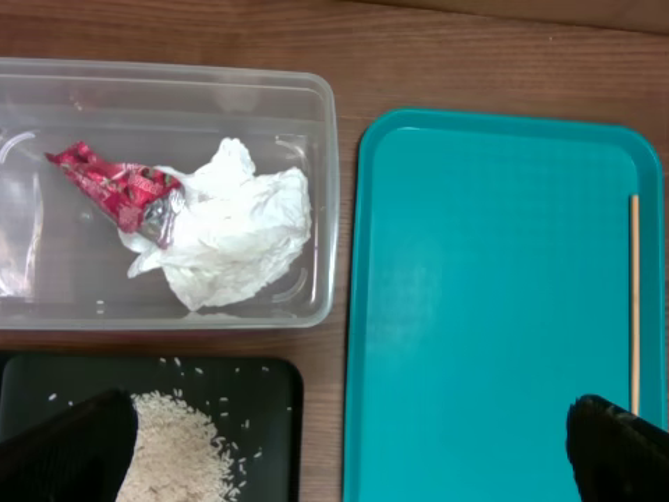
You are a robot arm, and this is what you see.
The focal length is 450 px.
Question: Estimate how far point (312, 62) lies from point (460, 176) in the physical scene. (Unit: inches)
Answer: Roughly 7.2 in.

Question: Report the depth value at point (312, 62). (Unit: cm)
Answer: The camera is 44.3 cm from point (312, 62).

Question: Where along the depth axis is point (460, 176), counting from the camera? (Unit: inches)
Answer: I'd say 17.2 in.

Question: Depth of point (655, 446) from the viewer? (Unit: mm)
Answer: Point (655, 446) sits about 68 mm away.

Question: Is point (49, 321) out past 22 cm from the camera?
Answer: Yes

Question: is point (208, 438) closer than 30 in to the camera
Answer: Yes

